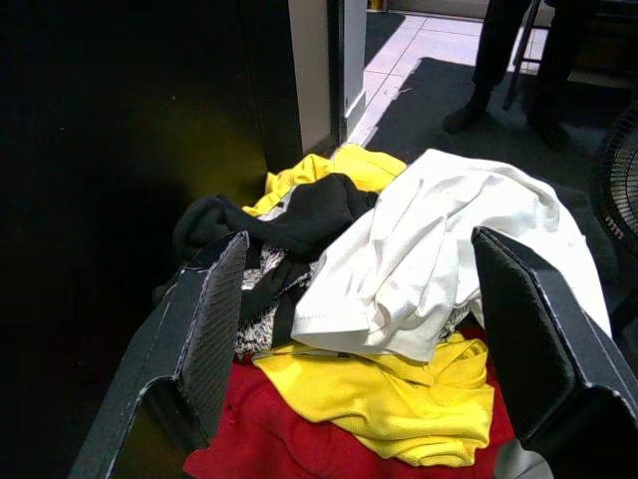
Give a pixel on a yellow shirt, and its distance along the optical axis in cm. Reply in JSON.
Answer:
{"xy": [399, 390], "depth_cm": 30.1}

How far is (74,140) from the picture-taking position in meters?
0.249

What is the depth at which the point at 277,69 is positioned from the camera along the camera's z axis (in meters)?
0.459

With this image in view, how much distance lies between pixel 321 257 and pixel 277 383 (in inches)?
3.85

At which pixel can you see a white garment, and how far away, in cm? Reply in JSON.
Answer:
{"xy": [439, 260], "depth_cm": 27.5}

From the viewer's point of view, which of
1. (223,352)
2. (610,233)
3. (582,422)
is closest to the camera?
(582,422)

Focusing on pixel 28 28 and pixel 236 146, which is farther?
pixel 236 146

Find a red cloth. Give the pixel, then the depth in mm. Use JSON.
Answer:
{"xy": [268, 439], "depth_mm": 300}

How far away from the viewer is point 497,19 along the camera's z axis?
119.4cm

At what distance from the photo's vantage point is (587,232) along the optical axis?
12.81 inches

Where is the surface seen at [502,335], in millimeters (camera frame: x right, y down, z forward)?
(40, 22, 91)

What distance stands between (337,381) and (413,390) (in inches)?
2.30

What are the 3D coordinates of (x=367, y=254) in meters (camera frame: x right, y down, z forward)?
(0.030, 0.011, 0.276)

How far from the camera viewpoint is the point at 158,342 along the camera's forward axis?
7.2 centimetres

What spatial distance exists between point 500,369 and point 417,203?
7.87 inches

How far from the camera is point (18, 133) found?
22.0 cm

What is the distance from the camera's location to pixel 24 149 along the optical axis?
0.738 ft

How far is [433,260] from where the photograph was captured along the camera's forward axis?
272 millimetres

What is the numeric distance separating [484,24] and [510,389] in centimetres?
141.1

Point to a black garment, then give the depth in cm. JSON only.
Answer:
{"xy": [298, 216], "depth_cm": 30.8}

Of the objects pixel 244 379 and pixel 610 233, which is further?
pixel 610 233
